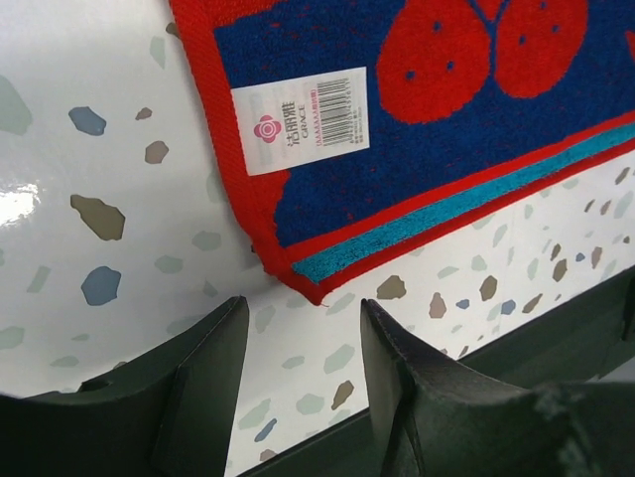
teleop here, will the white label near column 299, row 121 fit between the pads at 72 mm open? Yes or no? yes
